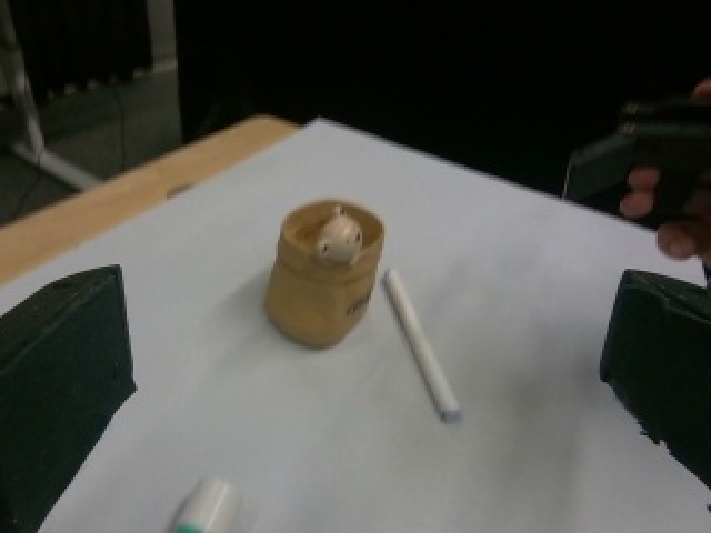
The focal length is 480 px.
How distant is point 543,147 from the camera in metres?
0.919

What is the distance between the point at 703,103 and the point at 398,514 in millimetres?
264

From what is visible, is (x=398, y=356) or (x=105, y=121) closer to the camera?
(x=398, y=356)

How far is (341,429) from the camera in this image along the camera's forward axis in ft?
0.970

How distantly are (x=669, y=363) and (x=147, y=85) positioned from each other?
2.669 meters

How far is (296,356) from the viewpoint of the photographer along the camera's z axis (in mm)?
335

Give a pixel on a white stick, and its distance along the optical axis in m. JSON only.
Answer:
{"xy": [421, 340], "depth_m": 0.354}

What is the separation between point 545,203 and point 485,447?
0.365m

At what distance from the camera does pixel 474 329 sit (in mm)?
389

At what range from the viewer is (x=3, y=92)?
4.760ft

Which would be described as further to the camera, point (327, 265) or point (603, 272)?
point (603, 272)

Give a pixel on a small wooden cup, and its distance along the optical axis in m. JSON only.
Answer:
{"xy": [325, 276], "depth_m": 0.309}

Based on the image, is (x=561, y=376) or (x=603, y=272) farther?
(x=603, y=272)

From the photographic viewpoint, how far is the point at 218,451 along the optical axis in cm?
27.0

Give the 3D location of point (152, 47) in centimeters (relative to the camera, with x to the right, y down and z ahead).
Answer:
(-106.7, -115.1, 243.5)

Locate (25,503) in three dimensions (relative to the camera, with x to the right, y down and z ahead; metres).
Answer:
(-0.044, 0.031, 0.060)

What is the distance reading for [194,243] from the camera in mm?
418

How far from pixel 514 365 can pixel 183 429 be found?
237 millimetres

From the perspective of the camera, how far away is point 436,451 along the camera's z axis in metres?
0.296
